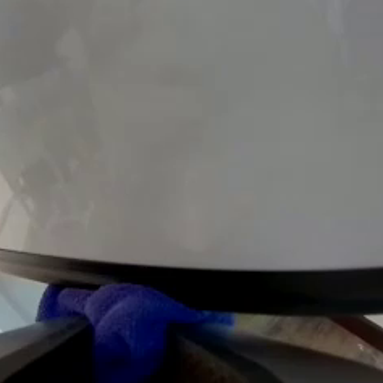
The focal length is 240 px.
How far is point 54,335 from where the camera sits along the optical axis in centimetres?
6.9

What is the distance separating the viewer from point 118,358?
83 millimetres

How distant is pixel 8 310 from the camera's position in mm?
684

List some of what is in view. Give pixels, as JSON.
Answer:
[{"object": "blue cloth", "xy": [121, 322]}]

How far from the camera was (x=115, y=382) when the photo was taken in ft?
0.274
